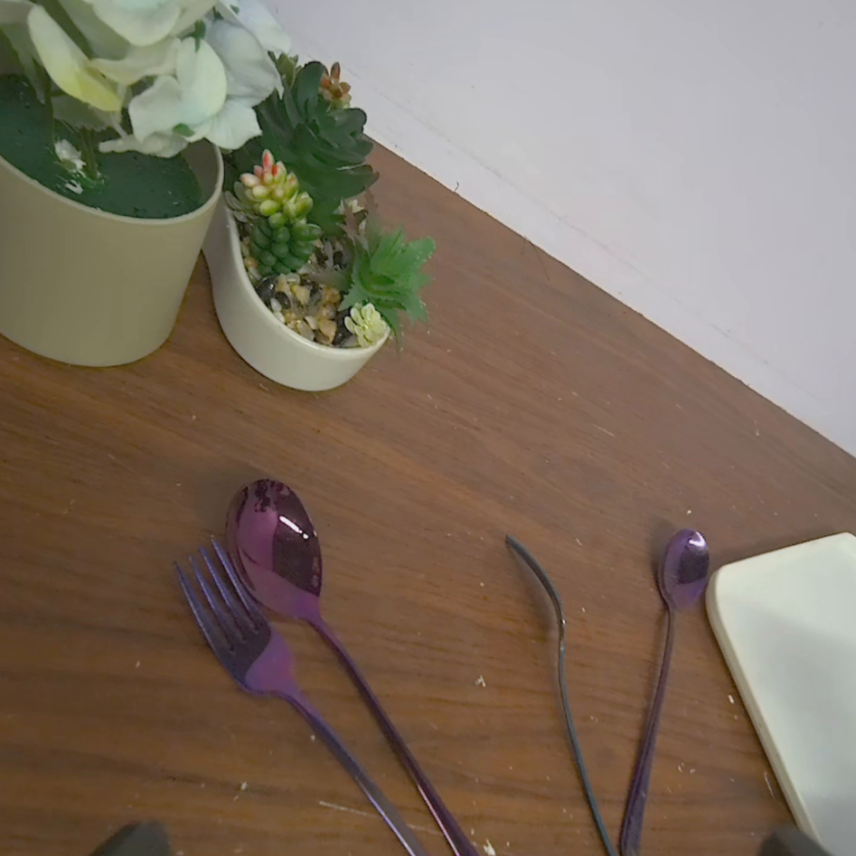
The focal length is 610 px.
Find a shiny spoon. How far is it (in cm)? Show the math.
Position in the image: (682, 574)
Edge pixels: (620, 852), (692, 529)
Size in pixels = √((692 − 620)² + (852 − 529)²) = 331 px
Real size ≈ 21.1 cm
Depth = focal length × real size / size in pixels = 610 × 21.1 / 331 = 38.9 cm
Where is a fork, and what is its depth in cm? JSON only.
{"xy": [249, 645], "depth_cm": 24.6}
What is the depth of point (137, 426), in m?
0.26
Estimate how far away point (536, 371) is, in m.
0.45
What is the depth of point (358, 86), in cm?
42.1
